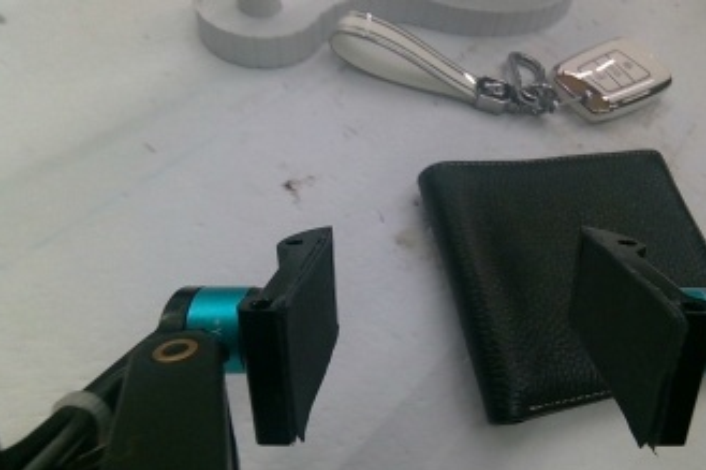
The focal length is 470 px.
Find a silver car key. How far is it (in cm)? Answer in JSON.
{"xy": [612, 80], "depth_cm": 23.9}
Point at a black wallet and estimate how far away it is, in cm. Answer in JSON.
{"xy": [509, 209], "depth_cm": 18.1}
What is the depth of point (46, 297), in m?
0.15
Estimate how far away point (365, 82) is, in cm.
22.8
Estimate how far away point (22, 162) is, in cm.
17.4
